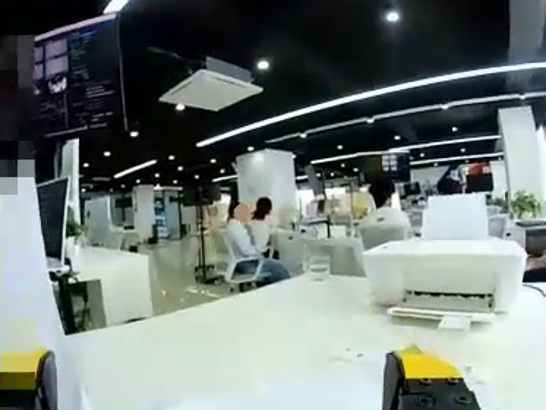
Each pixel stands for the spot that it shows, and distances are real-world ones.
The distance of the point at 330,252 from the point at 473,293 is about 64.0 centimetres.
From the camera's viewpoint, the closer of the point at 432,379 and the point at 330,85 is the point at 432,379.
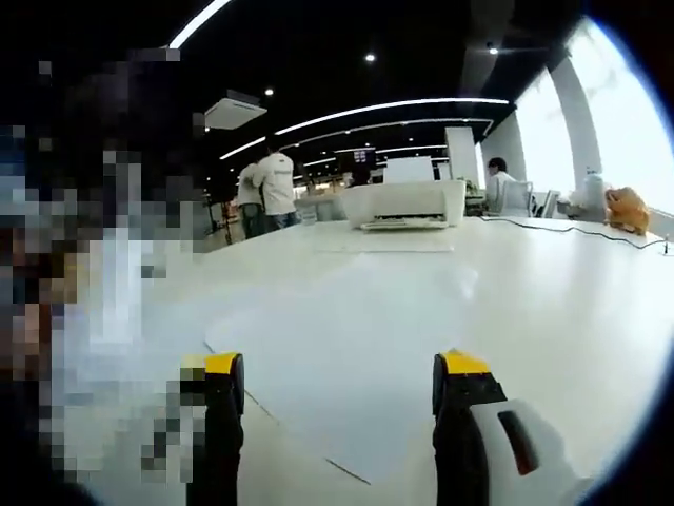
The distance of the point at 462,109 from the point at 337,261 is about 525.5 centimetres.
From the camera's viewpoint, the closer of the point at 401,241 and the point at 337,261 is the point at 337,261.
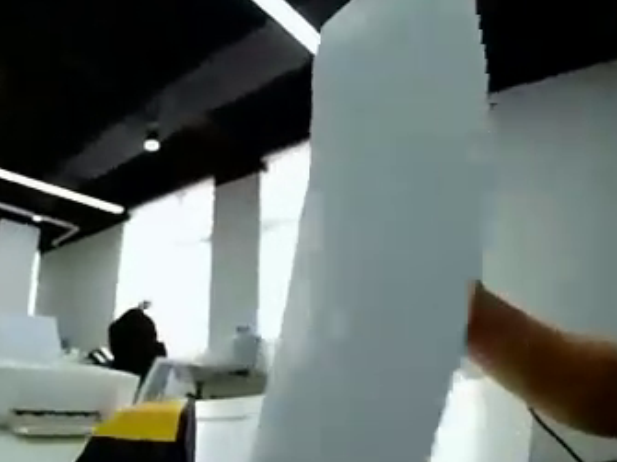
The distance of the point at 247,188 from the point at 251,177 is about 11.5 centimetres.
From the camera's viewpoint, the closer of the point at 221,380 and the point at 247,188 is the point at 221,380.
